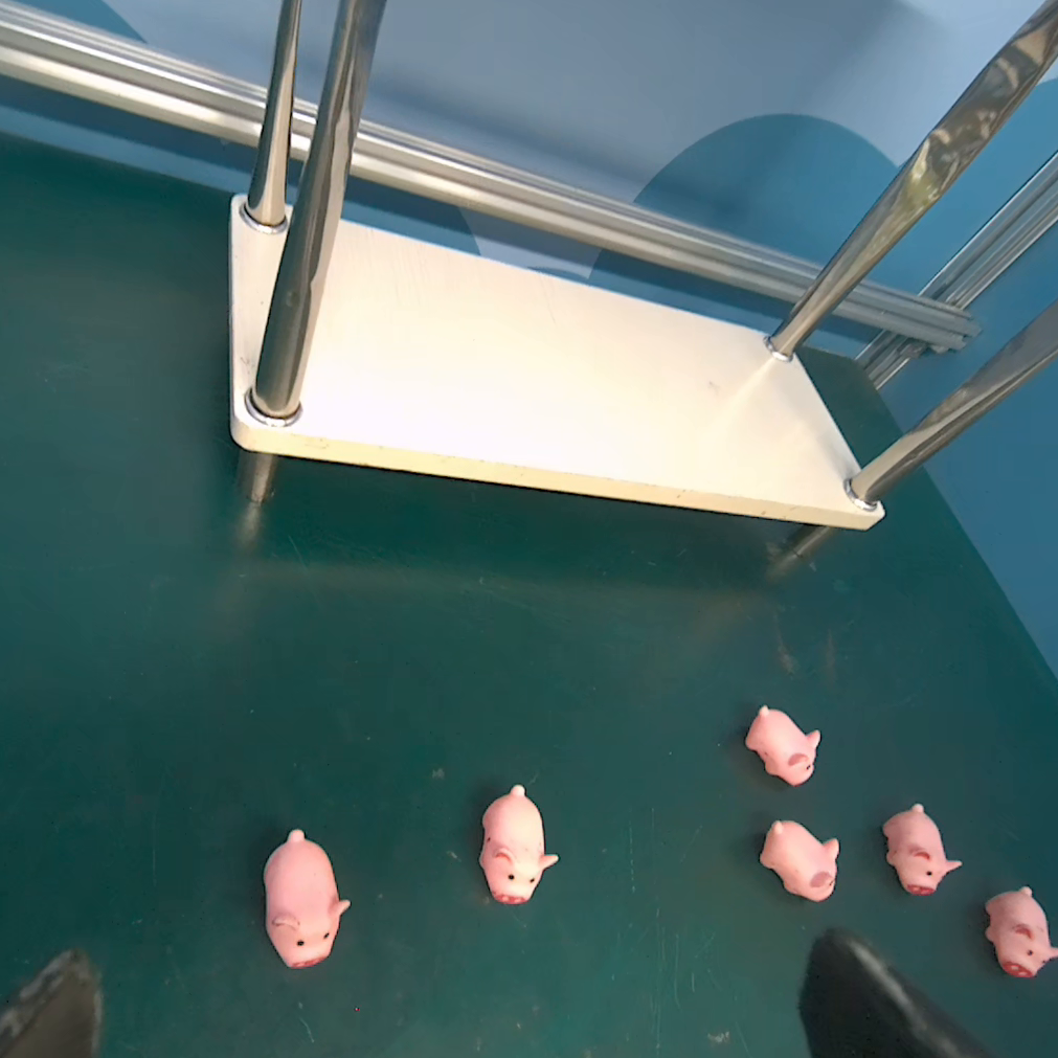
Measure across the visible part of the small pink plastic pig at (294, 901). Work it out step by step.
Physical span ≈ 3.0 cm
Edge pixels: (266, 914), (336, 883)
Span in the image = √((336 - 266)² + (914 - 883)²) = 77 px
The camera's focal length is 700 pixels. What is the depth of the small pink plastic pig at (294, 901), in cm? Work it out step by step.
Depth = focal length · physical span / span in the image = 700 · 3.0 / 77 = 27.3 cm
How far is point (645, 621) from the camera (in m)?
0.484
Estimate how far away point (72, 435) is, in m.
0.392
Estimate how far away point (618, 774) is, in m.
0.413
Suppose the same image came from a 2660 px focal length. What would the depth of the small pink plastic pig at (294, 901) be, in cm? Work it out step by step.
Depth = focal length · physical span / span in the image = 2660 · 3.0 / 77 = 103.6 cm
